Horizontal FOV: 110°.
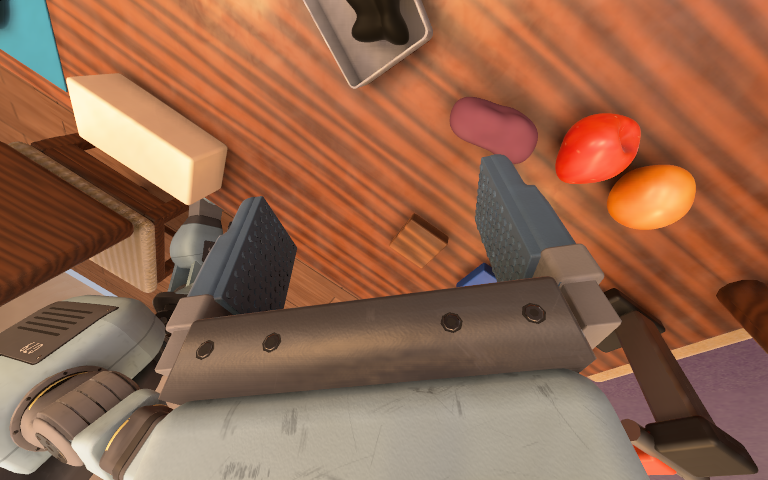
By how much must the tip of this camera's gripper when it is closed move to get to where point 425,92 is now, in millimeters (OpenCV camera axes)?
(69, -216, 295)

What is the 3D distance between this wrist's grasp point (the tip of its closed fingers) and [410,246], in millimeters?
441

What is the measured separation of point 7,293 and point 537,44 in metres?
1.606

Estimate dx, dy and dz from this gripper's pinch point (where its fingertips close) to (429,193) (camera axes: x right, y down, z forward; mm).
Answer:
(91, -74, 389)

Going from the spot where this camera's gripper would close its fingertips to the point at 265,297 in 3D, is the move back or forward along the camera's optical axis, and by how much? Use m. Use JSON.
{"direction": "back", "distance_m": 0.018}

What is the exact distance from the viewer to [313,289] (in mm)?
2092

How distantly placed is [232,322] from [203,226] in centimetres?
120.3

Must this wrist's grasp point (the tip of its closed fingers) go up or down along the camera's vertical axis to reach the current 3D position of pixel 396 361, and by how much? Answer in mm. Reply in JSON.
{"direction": "down", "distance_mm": 41}

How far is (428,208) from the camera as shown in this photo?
53.8 cm

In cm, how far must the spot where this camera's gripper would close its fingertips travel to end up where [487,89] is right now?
37.4

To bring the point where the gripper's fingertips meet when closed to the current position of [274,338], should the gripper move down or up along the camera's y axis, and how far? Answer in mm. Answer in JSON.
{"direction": "down", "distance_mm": 39}

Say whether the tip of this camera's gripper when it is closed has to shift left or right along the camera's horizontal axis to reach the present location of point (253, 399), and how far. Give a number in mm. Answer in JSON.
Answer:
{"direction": "left", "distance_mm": 25}

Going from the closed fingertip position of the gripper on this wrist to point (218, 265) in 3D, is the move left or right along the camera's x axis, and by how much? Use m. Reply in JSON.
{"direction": "left", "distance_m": 0.054}

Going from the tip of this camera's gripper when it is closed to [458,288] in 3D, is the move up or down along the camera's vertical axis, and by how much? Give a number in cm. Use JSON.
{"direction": "down", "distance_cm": 2.7}

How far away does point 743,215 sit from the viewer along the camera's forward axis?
396mm

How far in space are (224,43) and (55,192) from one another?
4.191ft

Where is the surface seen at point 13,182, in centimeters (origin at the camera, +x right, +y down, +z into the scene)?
(-146.7, -22.8, 107.8)

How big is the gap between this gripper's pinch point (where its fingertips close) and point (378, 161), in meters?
0.405

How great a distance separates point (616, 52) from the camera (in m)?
0.340

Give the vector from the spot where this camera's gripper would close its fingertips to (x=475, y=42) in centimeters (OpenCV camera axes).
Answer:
(13.0, -25.6, 24.4)
